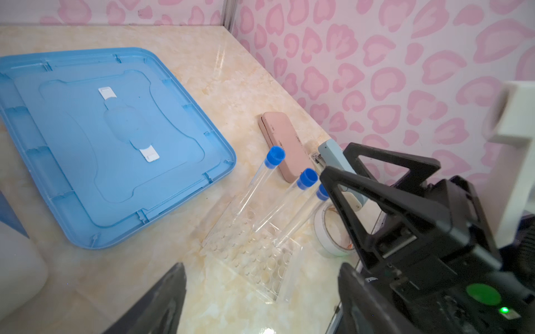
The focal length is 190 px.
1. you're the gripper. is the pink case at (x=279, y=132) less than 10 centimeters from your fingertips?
no
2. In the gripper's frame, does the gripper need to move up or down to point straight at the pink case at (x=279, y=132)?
down
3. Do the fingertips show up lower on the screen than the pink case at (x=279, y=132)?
yes
